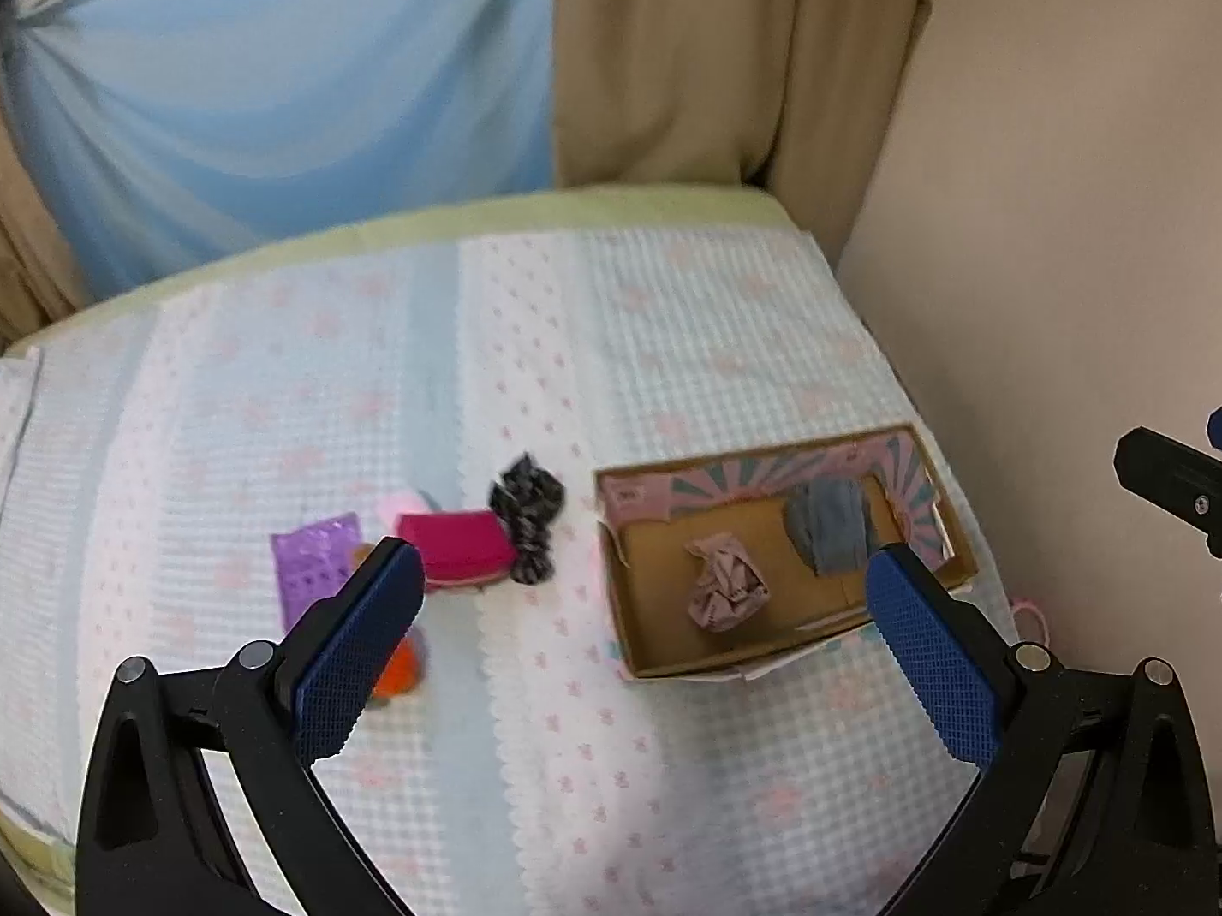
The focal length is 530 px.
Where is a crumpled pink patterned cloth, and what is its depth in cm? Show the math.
Pixel: (727, 583)
Edge pixels: (690, 599), (752, 562)
Apparent span = √((752 − 690)² + (599 − 562)²) = 72 px
Actual span ≈ 5.9 cm
Distance = focal length × actual span / apparent span = 530 × 5.9 / 72 = 43.4 cm
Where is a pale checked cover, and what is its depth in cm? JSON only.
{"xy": [646, 727], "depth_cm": 37.1}
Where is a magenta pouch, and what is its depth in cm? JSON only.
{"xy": [458, 544], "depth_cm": 39.8}
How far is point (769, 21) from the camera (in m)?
0.563
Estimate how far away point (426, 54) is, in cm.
66.1
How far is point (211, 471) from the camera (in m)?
0.451
